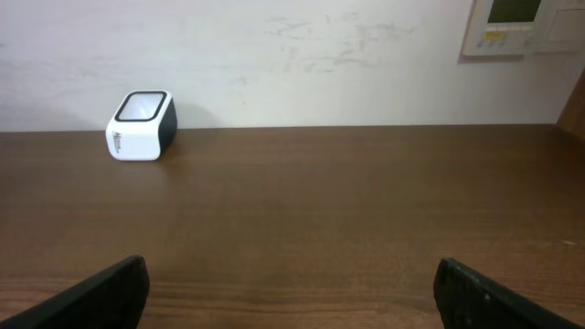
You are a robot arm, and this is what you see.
Looking at the picture, what's the actual width of the white barcode scanner located at x=141, y=131? I need it in cm. around 11.4 centimetres
Where along the depth axis is the white barcode scanner located at x=141, y=131, counting from the camera? I need it in cm. around 48.3 centimetres
